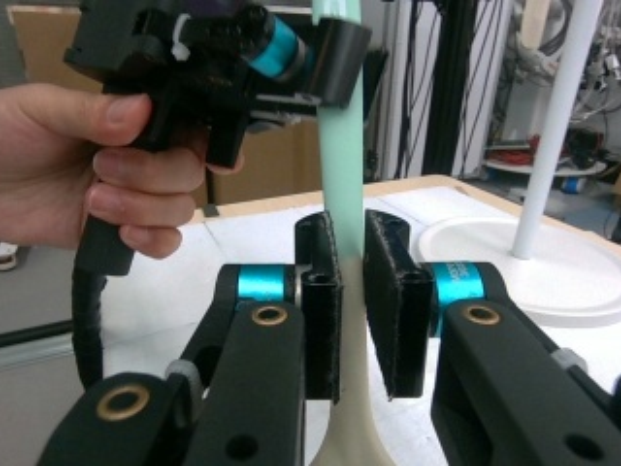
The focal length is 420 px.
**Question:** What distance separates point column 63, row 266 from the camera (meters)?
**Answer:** 1.651 m.

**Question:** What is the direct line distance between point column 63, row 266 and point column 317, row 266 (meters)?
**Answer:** 1.854 m.

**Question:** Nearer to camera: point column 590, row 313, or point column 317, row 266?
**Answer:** Point column 317, row 266.

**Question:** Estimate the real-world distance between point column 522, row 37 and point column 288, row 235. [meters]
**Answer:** 2.651 m.

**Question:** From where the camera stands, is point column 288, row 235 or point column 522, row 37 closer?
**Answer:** Point column 288, row 235.

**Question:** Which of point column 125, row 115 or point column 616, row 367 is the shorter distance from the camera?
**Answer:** Point column 125, row 115.

